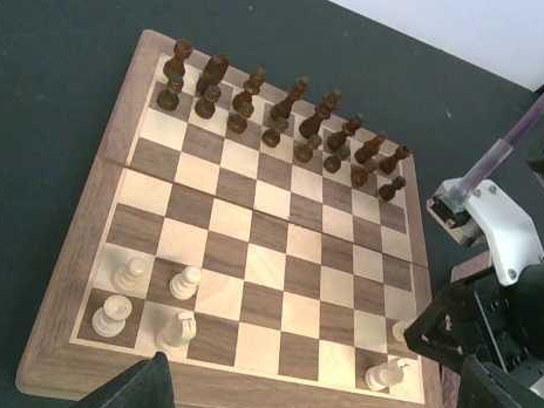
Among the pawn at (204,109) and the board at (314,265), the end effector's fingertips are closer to the board.
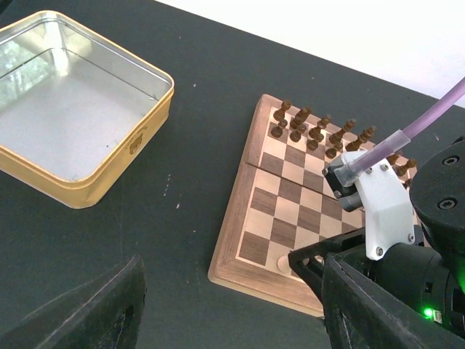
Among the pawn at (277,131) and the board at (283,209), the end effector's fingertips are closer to the board.
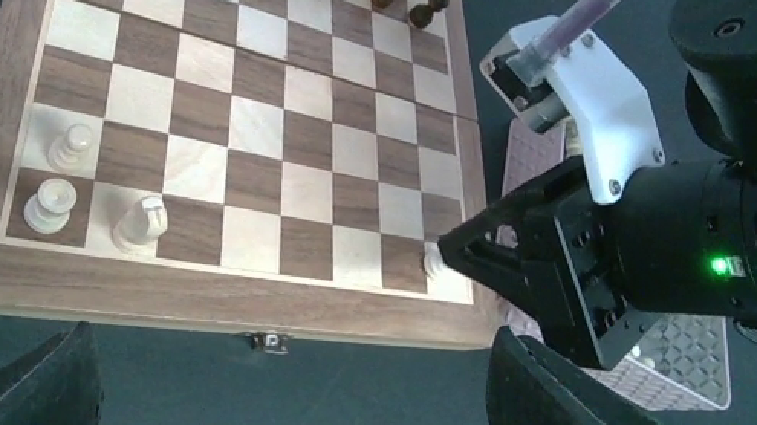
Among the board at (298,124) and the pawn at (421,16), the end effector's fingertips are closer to the board.
